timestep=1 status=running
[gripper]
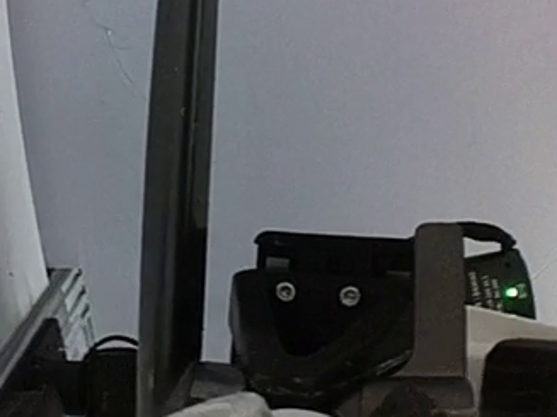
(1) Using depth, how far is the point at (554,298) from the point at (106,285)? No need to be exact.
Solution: Straight line: 620 mm.
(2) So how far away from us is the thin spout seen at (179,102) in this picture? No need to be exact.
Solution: I'd say 143 mm.
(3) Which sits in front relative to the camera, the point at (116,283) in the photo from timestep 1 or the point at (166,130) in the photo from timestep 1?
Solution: That would be the point at (166,130) in the photo from timestep 1.
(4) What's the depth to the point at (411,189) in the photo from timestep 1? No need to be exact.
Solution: Roughly 703 mm from the viewpoint.
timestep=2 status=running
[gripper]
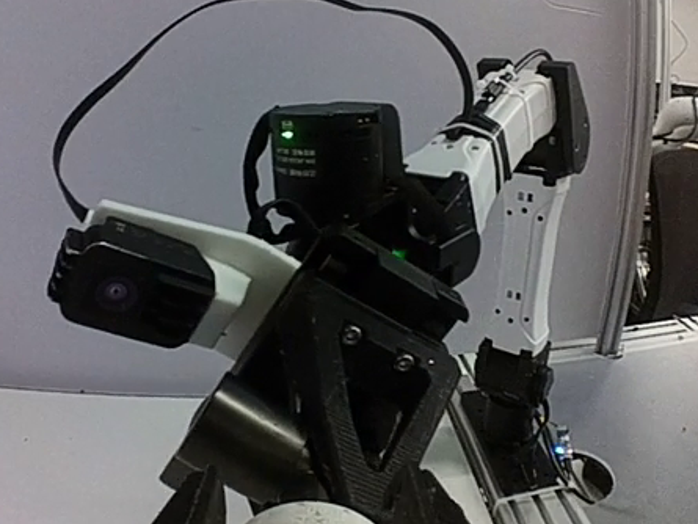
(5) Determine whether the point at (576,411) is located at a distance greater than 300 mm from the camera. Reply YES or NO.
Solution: YES
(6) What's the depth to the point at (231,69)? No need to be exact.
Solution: 626 mm or so.
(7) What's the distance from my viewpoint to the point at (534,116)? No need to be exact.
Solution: It's 434 mm away.
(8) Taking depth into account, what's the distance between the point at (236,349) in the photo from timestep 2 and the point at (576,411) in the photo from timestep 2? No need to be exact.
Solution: That's roughly 631 mm.
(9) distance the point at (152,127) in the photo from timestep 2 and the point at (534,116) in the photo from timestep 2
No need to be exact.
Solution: Roughly 467 mm in a straight line.
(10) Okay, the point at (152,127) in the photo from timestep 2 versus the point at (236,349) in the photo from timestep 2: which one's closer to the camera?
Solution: It looks like the point at (236,349) in the photo from timestep 2 is nearer.
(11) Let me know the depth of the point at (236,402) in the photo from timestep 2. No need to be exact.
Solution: Maybe 140 mm.
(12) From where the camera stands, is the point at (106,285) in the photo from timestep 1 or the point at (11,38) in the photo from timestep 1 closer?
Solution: The point at (11,38) in the photo from timestep 1 is in front.
